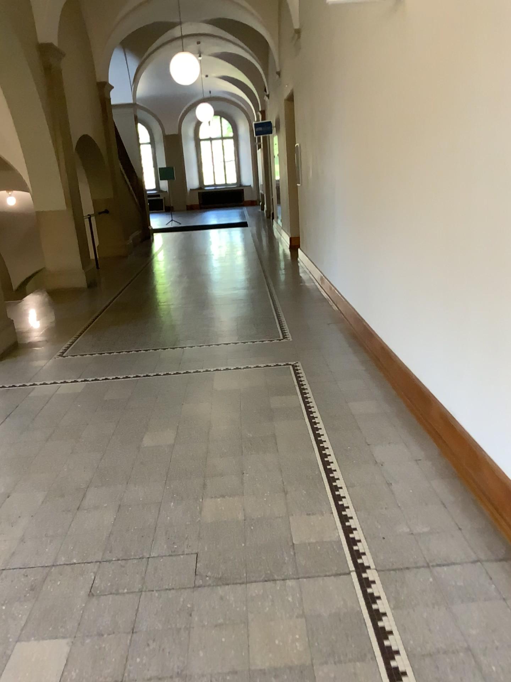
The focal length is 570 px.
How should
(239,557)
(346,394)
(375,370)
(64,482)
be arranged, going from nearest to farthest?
(239,557), (64,482), (346,394), (375,370)

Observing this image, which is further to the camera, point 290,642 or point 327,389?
point 327,389

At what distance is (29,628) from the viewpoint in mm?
2002

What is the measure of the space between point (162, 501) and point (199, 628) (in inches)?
33.4

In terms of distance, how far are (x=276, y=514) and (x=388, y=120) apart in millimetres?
2481

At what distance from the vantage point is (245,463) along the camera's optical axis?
302 cm

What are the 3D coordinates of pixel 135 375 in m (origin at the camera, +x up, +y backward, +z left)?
(-0.33, -4.46, 0.93)

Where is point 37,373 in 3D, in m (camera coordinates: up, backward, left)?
(-0.33, -4.72, 1.81)

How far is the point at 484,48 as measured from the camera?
221cm

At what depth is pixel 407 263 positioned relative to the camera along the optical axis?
11.2 ft

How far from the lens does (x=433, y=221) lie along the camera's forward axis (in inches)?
114

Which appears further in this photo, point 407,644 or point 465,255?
point 465,255

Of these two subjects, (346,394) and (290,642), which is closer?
(290,642)

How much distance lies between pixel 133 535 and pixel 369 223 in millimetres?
2783

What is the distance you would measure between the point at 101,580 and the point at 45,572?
0.25m

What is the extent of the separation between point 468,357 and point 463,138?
38.6 inches

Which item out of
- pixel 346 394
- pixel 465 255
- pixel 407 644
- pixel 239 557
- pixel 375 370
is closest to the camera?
pixel 407 644

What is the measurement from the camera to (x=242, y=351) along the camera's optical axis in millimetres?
4832

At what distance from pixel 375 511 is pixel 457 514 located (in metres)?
0.35

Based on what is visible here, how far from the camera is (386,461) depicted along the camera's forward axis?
2.94 meters

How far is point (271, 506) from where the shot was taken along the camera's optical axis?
2627 millimetres

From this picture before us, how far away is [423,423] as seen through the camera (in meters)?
3.22

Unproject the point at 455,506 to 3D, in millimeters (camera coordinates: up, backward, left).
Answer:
(-770, -2527, -896)
